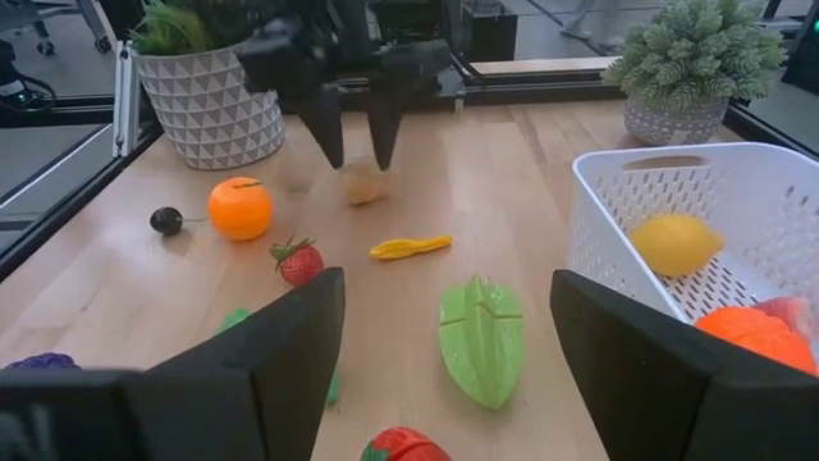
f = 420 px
- Depth-wise, which is further back, the lemon at pixel [673, 241] or the green starfruit at pixel [483, 339]?
- the lemon
- Distance of the lemon at pixel [673, 241] relative to the green starfruit at pixel [483, 339]? Measure in cm.
- 15.6 cm
- I'd like to know the width of the green starfruit at pixel [483, 339]. Measure in cm.
- 4.6 cm
